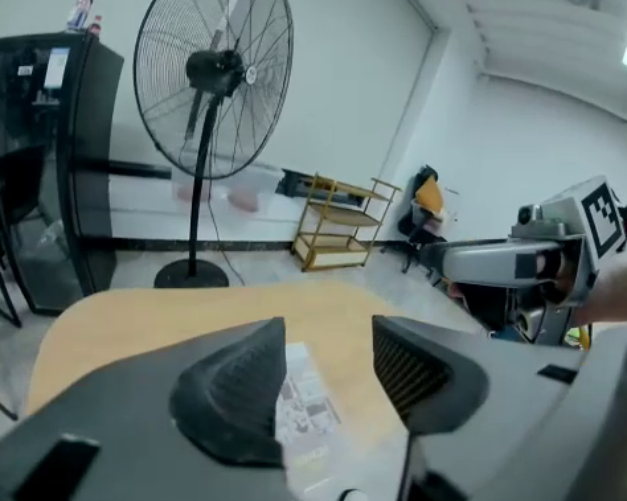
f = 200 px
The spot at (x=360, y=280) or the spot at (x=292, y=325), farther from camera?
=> spot at (x=360, y=280)
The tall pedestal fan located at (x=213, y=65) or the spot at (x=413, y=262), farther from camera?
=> spot at (x=413, y=262)
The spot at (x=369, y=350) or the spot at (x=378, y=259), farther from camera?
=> spot at (x=378, y=259)
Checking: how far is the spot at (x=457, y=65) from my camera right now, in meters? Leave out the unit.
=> 1.2
